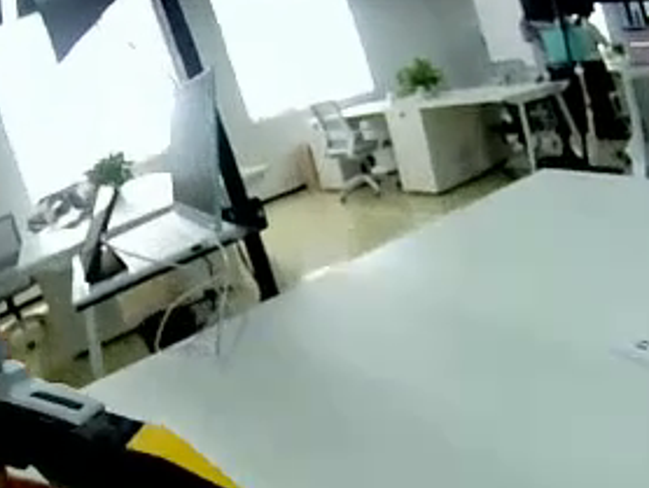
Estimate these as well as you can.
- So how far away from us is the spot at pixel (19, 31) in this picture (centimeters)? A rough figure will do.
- ~355 centimeters.
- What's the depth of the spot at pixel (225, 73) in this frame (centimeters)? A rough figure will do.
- ~470 centimeters.
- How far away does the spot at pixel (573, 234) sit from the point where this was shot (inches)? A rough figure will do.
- ~28 inches.
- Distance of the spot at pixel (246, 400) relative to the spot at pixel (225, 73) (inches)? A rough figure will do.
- ~185 inches.
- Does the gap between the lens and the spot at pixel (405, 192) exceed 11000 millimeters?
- No.
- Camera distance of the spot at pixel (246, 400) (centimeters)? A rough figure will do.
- ~50 centimeters.
